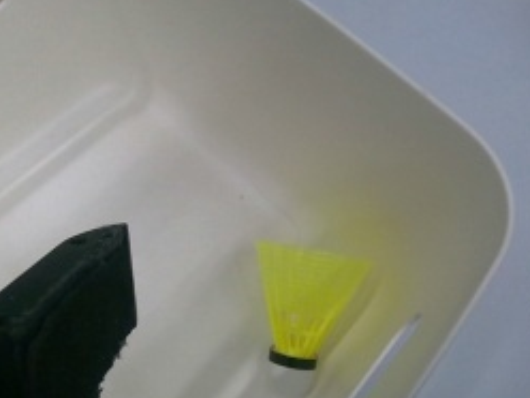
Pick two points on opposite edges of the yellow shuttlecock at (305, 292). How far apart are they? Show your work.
Real size ≈ 5.8 cm
Edges: (293, 358), (314, 251)
Size in pixels = √((314 − 293)² + (358 − 251)²) = 109 px
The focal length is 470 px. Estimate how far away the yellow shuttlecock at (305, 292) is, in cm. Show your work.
Distance from the camera = focal length × real size ÷ size in pixels = 470 × 5.8 ÷ 109 = 25.0 cm
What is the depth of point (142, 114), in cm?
31.4
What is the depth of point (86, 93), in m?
0.303
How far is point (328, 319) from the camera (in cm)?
25.0
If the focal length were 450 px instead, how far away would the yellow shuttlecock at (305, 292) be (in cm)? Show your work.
Distance from the camera = focal length × real size ÷ size in pixels = 450 × 5.8 ÷ 109 = 23.9 cm
